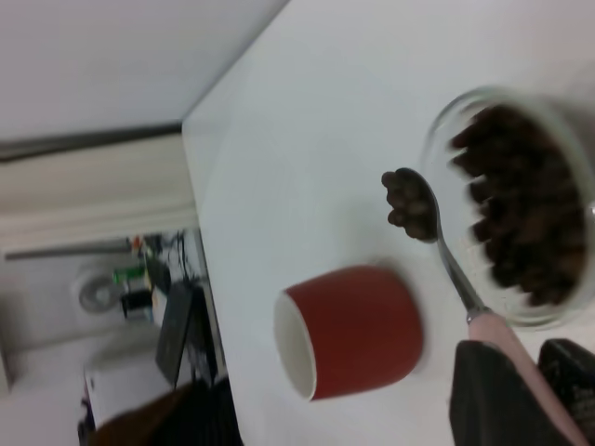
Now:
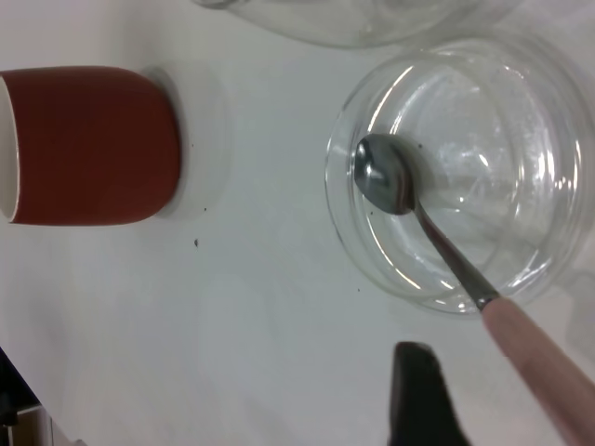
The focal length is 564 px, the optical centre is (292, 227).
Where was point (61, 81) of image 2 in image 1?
[328, 293]
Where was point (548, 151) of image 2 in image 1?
out of view
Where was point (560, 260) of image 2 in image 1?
out of view
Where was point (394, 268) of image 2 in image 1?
out of view
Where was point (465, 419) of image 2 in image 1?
out of view
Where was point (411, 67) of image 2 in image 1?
out of view
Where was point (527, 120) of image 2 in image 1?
out of view
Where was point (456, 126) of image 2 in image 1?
out of view
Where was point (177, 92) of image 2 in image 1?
[410, 279]
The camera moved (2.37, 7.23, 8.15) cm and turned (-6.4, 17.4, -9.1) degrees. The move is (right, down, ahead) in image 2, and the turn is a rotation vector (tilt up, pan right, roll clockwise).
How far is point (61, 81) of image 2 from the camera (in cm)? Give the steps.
In image 1: (328, 293)
Lens distortion: small
Without the rotation = (328, 293) rotated by (6.4, -17.4, 9.1) degrees = (149, 222)
Parallax in y = 222 − 81 = 141 px
Pixels from centre = 222 − 227 = -5 px
Depth = (focal length × move down − pixels from centre × move ahead) / parallax = (564 × 7.23 − (-5) × 8.15) / 141 = (4077.72 − (-40.75)) / 141 = 4118.47 / 141 = 29.2 cm
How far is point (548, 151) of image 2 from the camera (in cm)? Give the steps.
In image 1: out of view, so can't triangulate
Depth by eye ≈ 16.3 cm
